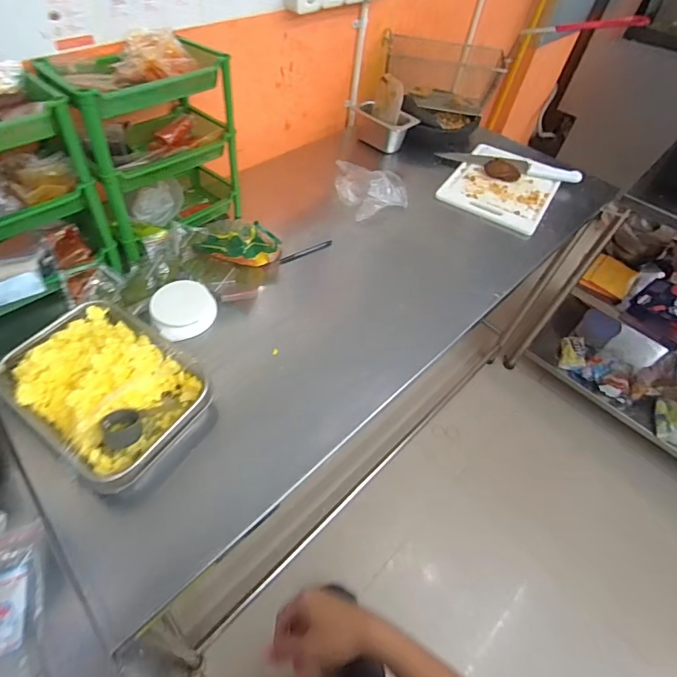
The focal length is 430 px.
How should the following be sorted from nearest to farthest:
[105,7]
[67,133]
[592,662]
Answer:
[67,133] < [105,7] < [592,662]

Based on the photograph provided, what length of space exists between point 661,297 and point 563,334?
684 millimetres

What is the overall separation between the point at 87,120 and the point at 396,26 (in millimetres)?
1040

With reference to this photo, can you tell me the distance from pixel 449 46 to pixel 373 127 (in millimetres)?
715

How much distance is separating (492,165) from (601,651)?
5.563 feet

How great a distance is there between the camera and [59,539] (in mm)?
552

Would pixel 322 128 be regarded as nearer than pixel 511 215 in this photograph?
No

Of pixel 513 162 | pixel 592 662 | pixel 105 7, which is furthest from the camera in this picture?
pixel 592 662

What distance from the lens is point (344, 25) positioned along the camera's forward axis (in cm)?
110.9

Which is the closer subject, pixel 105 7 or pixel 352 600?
pixel 105 7

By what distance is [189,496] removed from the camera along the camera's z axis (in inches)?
27.57

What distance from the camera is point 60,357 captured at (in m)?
0.643

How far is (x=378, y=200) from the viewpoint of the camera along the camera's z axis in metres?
1.042

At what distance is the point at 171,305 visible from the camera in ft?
2.517

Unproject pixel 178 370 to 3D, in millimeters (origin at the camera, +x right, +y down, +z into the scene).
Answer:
(-258, 48, 675)

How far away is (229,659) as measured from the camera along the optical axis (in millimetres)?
1257

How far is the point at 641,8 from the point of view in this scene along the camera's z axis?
208.1 centimetres

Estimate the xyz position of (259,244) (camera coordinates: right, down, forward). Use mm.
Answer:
(-163, -193, 842)

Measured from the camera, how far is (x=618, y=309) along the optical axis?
1.486 m

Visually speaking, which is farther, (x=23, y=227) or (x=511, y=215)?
(x=511, y=215)

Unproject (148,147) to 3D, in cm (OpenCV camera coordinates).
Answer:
(-40.5, -40.7, 83.6)

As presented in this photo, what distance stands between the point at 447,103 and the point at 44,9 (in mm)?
1110

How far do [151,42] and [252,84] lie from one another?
1.092ft
